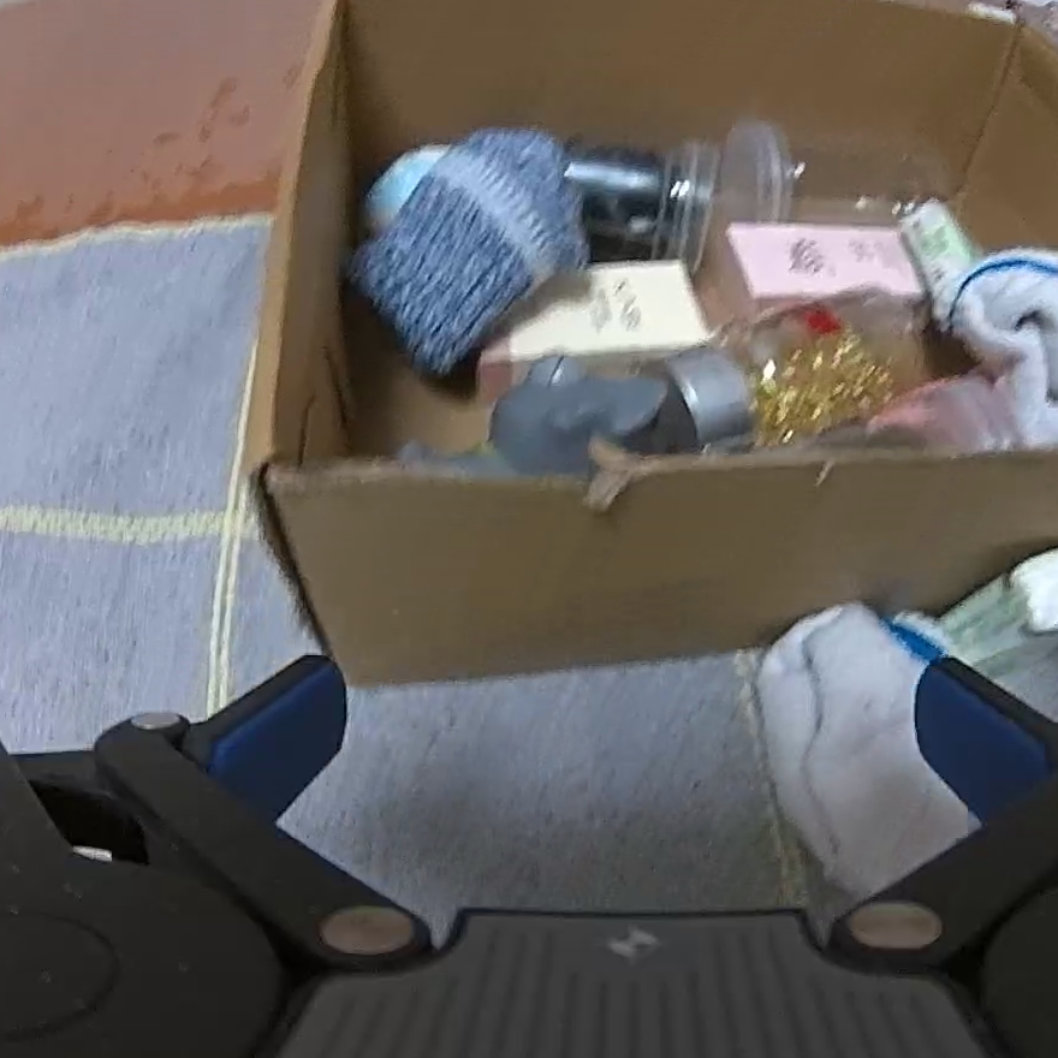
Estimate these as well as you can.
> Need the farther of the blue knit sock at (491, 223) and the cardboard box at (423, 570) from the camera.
the blue knit sock
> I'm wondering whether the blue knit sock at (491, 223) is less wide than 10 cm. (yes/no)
yes
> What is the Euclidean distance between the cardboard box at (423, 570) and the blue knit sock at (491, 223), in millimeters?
~123 mm
